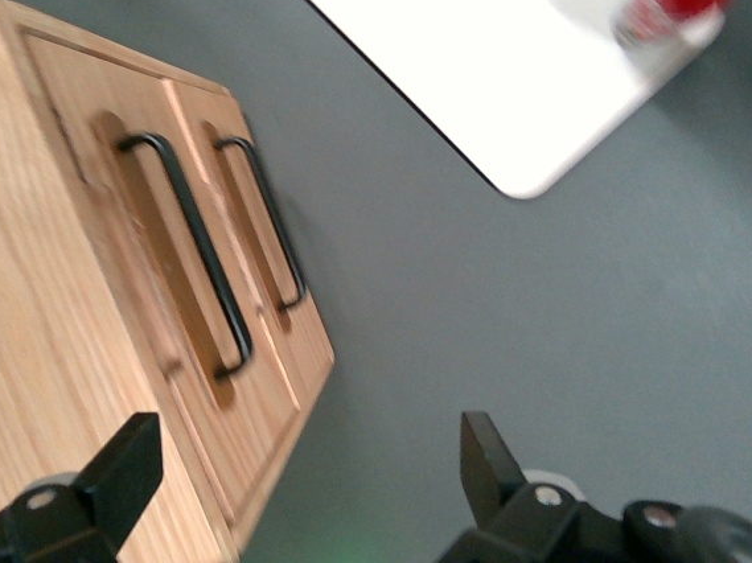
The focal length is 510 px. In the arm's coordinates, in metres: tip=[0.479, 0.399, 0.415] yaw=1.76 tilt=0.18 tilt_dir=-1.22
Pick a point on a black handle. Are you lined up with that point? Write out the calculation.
Black handle: at (156, 140)
Spot straight below the gripper: (398, 232)
Gap right in the picture ≈ -0.130 m
Gap up in the picture ≈ 0.095 m
Picture right, in the arm's axes = (cos(yaw), sin(yaw)) = (cos(1.76), sin(1.76)) = (-0.188, 0.982)
Picture up, in the arm's axes = (-sin(yaw), cos(yaw)) = (-0.982, -0.188)
Move = gap right × picture right + gap up × picture up = -0.130 × (-0.188, 0.982) + 0.095 × (-0.982, -0.188) = (-0.069, -0.146) m
Target = tip + move = (0.479, 0.399) + (-0.069, -0.146) = (0.410, 0.253) m
Length of the move = √((-0.069)² + (-0.146)²) = 0.161 m
Lined up (within 0.02 m)? 0.161 ≥ 0.02, so no
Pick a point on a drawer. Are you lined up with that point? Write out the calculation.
Drawer: at (239, 414)
Spot straight below the gripper: (398, 232)
Gap right in the picture ≈ -0.094 m
Gap up in the picture ≈ -0.093 m
Picture right, in the arm's axes = (cos(yaw), sin(yaw)) = (cos(1.76), sin(1.76)) = (-0.188, 0.982)
Picture up, in the arm's axes = (-sin(yaw), cos(yaw)) = (-0.982, -0.188)
Move = gap right × picture right + gap up × picture up = -0.094 × (-0.188, 0.982) + (-0.093) × (-0.982, -0.188) = (0.109, -0.075) m
Target = tip + move = (0.479, 0.399) + (0.109, -0.075) = (0.588, 0.324) m
Length of the move = √(0.109² + (-0.075)²) = 0.132 m
Lined up (within 0.02 m)? 0.132 ≥ 0.02, so no
